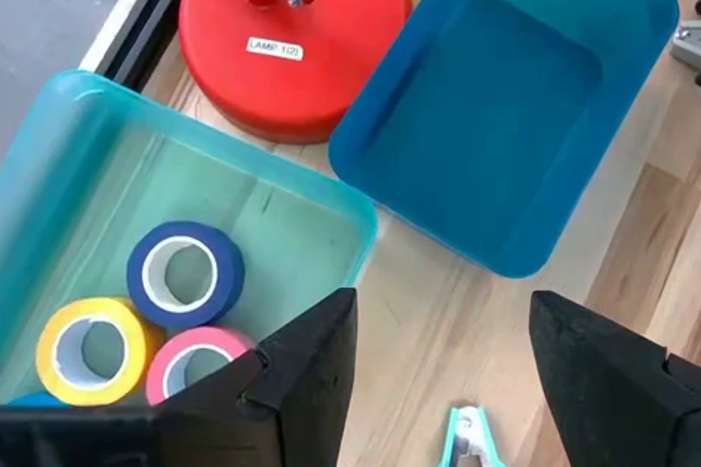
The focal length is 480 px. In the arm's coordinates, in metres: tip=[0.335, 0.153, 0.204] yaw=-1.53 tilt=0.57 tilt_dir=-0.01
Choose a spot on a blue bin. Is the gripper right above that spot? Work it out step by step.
Blue bin: at (477, 129)
Going straight down, the gripper lands at: (411, 335)
Error right in the image ≈ 0.044 m
Error up in the image ≈ 0.132 m
Image right, in the arm's axes = (cos(yaw), sin(yaw)) = (cos(-1.53), sin(-1.53)) = (0.041, -0.999)
Image up, in the arm's axes = (-sin(yaw), cos(yaw)) = (0.999, 0.041)
Move = error right × image right + error up × image up = 0.044 × (0.041, -0.999) + 0.132 × (0.999, 0.041) = (0.134, -0.039) m
New position = tip + move = (0.335, 0.153) + (0.134, -0.039) = (0.469, 0.114) m
Length of the move = √(0.134² + (-0.039)²) = 0.140 m
Lined up (within 0.02 m)? 0.140 ≥ 0.02, so no
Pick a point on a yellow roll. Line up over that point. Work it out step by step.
Yellow roll: at (79, 387)
Going straight down, the gripper lands at: (411, 335)
Error right in the image ≈ -0.187 m
Error up in the image ≈ -0.029 m
Image right, in the arm's axes = (cos(yaw), sin(yaw)) = (cos(-1.53), sin(-1.53)) = (0.041, -0.999)
Image up, in the arm's axes = (-sin(yaw), cos(yaw)) = (0.999, 0.041)
Move = error right × image right + error up × image up = -0.187 × (0.041, -0.999) + (-0.029) × (0.999, 0.041) = (-0.037, 0.186) m
New position = tip + move = (0.335, 0.153) + (-0.037, 0.186) = (0.298, 0.339) m
Length of the move = √((-0.037)² + 0.186²) = 0.190 m
Already lined up (within 0.02 m)? 0.190 ≥ 0.02, so no
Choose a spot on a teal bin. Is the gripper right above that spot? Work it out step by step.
Teal bin: at (119, 166)
Going straight down, the gripper lands at: (411, 335)
Error right in the image ≈ -0.186 m
Error up in the image ≈ 0.105 m
Image right, in the arm's axes = (cos(yaw), sin(yaw)) = (cos(-1.53), sin(-1.53)) = (0.041, -0.999)
Image up, in the arm's axes = (-sin(yaw), cos(yaw)) = (0.999, 0.041)
Move = error right × image right + error up × image up = -0.186 × (0.041, -0.999) + 0.105 × (0.999, 0.041) = (0.097, 0.190) m
New position = tip + move = (0.335, 0.153) + (0.097, 0.190) = (0.432, 0.343) m
Length of the move = √(0.097² + 0.190²) = 0.213 m
Lined up (within 0.02 m)? 0.213 ≥ 0.02, so no
